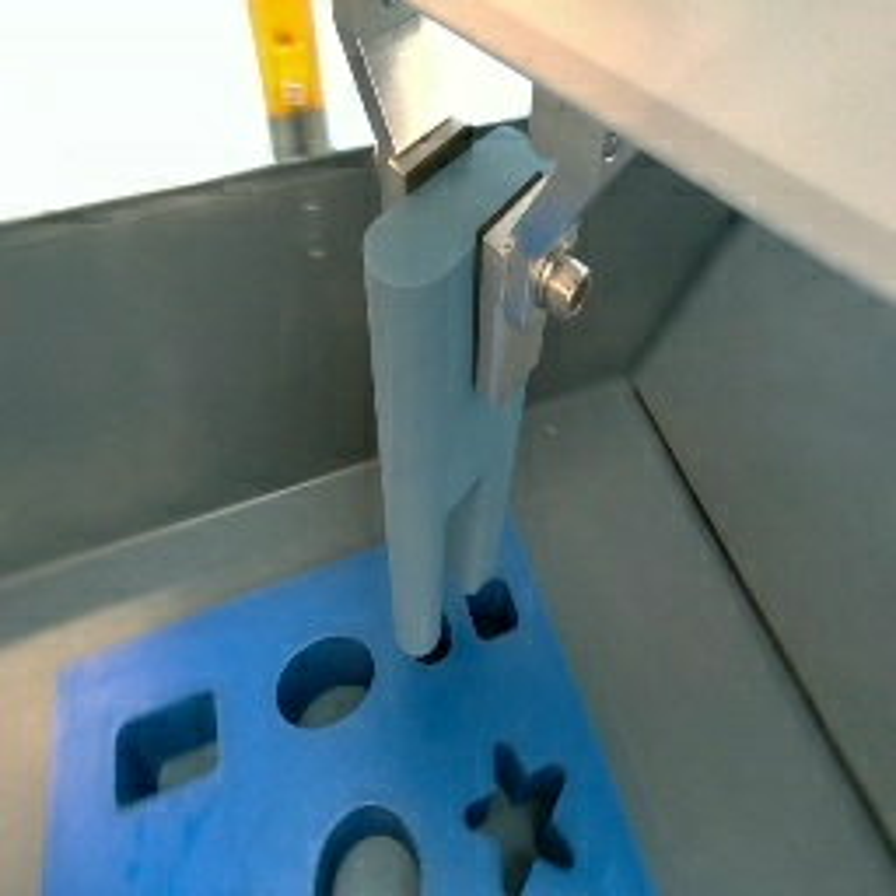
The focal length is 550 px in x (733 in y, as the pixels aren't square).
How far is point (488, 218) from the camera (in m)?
0.119
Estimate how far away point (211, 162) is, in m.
0.286
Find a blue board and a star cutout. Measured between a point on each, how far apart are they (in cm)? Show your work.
Blue board: at (418, 761), depth ~ 23.6 cm
Star cutout: at (519, 813), depth ~ 27.0 cm
Gap in the image plane ~ 6.0 cm
Depth gap = 27.0 - 23.6 = 3.4 cm
Distance = sqrt(gap in the image plane**2 + depth gap**2) = sqrt(6.0**2 + 3.4**2) = 6.9 cm
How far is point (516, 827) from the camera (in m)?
0.268
